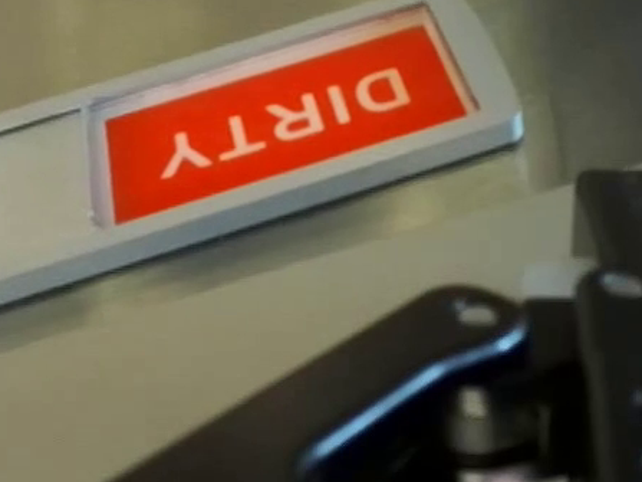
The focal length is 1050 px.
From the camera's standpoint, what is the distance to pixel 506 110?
20.8cm

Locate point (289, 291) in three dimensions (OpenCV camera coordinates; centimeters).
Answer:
(-0.5, 0.9, 18.8)

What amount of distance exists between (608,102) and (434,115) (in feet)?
0.119

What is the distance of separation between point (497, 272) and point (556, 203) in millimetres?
18

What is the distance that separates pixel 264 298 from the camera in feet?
0.617

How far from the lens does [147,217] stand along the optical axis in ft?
0.685

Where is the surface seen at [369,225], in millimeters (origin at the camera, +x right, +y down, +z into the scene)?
(10, -3, 206)

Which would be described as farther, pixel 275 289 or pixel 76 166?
pixel 76 166

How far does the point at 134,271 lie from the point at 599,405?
0.130 m

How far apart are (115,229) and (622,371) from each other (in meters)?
0.128

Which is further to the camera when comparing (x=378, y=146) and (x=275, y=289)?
(x=378, y=146)

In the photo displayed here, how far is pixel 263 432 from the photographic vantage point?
10.3 cm

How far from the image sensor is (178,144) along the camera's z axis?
22.4 centimetres

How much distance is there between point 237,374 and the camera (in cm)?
18.0

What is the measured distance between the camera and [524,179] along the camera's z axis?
20.4 centimetres

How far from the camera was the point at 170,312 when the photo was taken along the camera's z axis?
0.191 meters

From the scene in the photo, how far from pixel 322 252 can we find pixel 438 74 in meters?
0.048

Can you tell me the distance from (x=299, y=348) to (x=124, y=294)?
0.045m

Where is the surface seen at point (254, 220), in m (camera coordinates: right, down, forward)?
(-0.013, -0.004, 0.209)

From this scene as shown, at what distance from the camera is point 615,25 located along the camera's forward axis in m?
0.226
